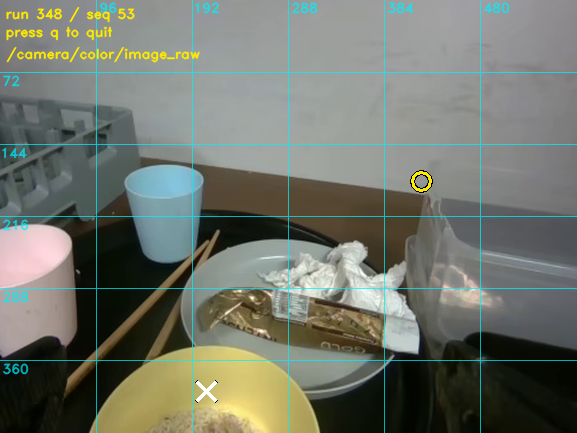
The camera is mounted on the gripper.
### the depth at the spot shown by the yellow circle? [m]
about 0.607 m

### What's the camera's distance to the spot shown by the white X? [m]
about 0.243 m

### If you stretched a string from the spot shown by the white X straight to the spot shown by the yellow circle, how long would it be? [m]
about 0.471 m

